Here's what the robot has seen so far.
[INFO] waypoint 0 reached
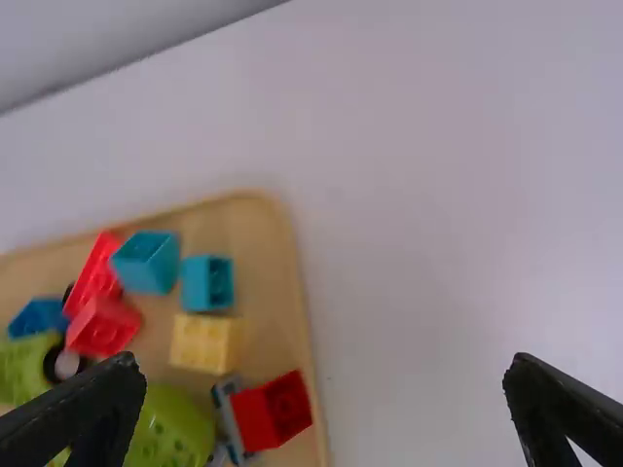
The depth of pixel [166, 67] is 11.4 inches.
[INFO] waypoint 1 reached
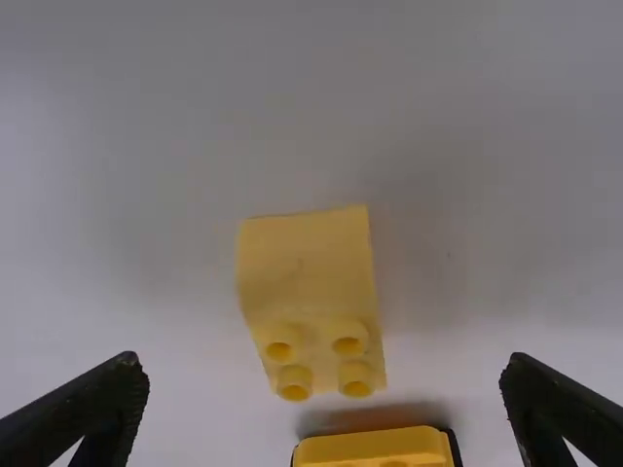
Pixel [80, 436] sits 2.8 inches from the camera.
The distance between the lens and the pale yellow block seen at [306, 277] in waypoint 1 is 3.3 inches.
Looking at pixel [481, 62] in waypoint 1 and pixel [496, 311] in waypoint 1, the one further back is pixel [496, 311] in waypoint 1.
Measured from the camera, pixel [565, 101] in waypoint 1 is 3.1 inches away.
